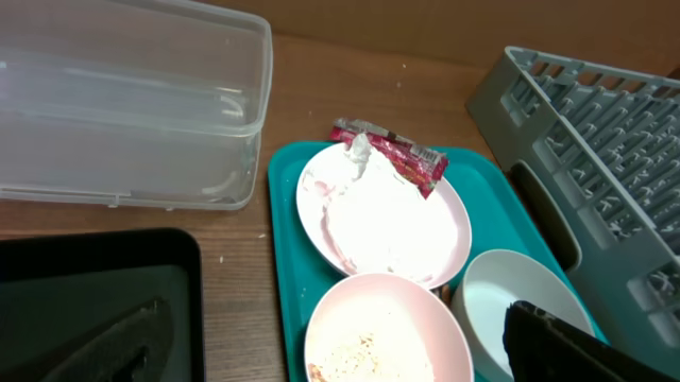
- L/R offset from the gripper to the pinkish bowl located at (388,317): Right by 4 cm
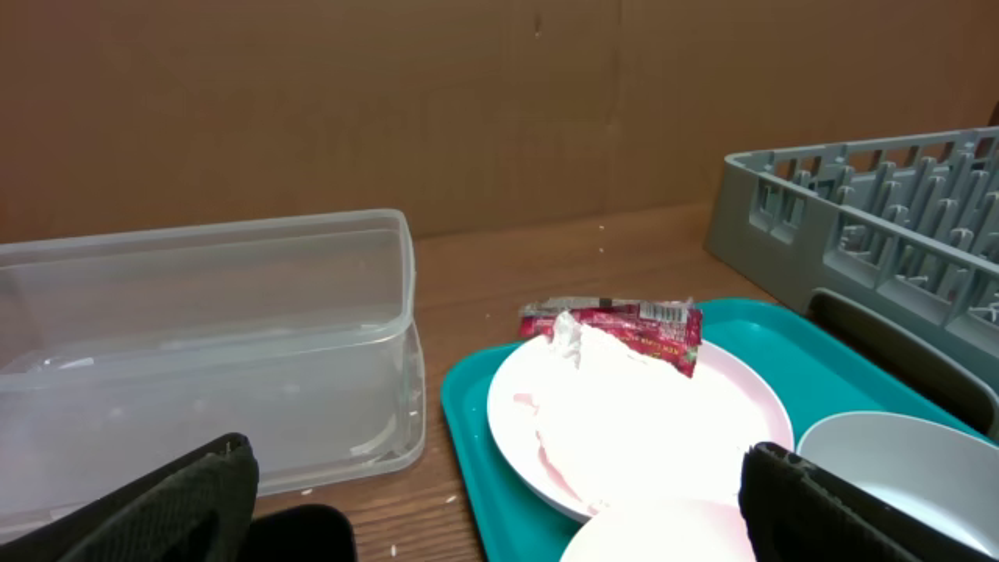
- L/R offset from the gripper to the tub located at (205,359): Left by 14 cm
